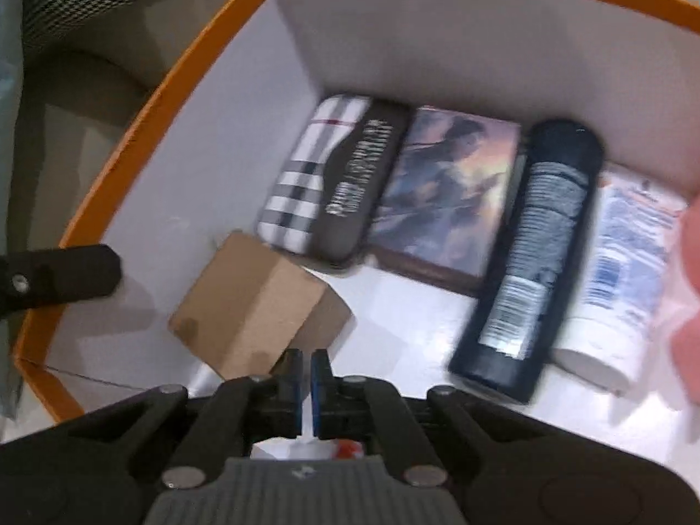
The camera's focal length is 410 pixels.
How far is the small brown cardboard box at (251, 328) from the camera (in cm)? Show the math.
True size ≈ 5.7 cm
Endpoints: (218, 376), (297, 266)
Size in pixels = √((297 - 218)² + (376 - 266)²) = 135 px
Distance from the camera = focal length × true size / size in pixels = 410 × 5.7 / 135 = 17.3 cm
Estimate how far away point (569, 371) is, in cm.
15.0
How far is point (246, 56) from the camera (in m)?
0.174
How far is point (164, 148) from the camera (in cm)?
15.5
